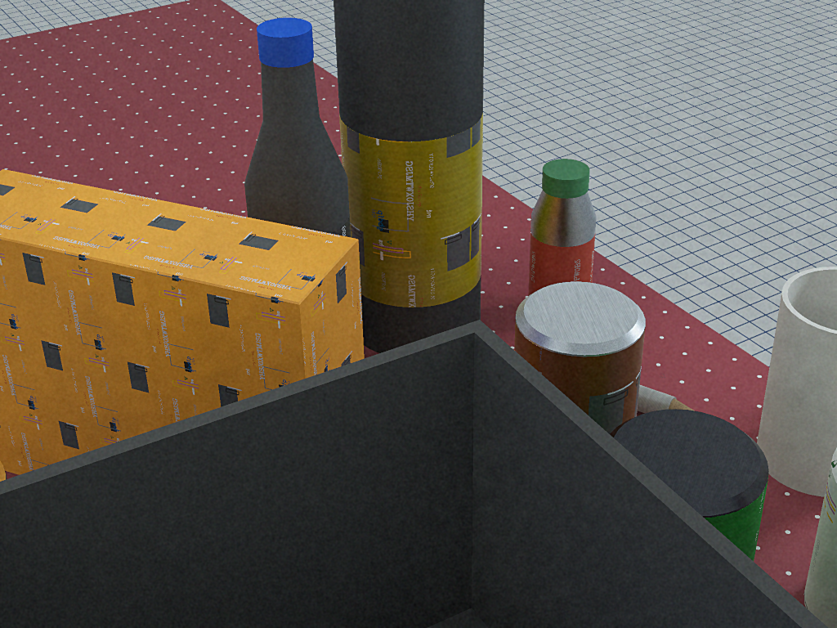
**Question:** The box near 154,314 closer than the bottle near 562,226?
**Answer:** yes

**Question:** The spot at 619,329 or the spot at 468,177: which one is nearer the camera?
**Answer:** the spot at 619,329

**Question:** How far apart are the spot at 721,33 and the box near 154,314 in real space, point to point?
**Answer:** 339.9 centimeters

